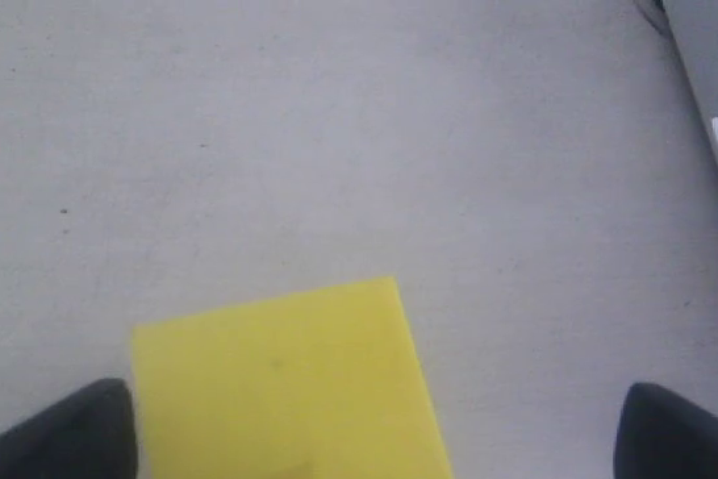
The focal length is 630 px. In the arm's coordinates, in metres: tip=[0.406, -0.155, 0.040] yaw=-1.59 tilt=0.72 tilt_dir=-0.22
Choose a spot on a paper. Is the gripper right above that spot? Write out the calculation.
Paper: at (295, 446)
Going straight down, the gripper lands at: (369, 444)
Gap right in the image ≈ -0.016 m
Gap up in the image ≈ 0.000 m
Image right, in the arm's axes = (cos(yaw), sin(yaw)) = (cos(-1.59), sin(-1.59)) = (-0.019, -1.000)
Image up, in the arm's axes = (-sin(yaw), cos(yaw)) = (1.000, -0.019)
Move = gap right × image right + gap up × image up = -0.016 × (-0.019, -1.000) + 0.000 × (1.000, -0.019) = (0.000, 0.016) m
Goal = tip + move = (0.406, -0.155) + (0.000, 0.016) = (0.406, -0.139) m
Distance to move = √(0.000² + 0.016²) = 0.016 m
Lined up (within 0.02 m)? 0.016 < 0.02, so yes
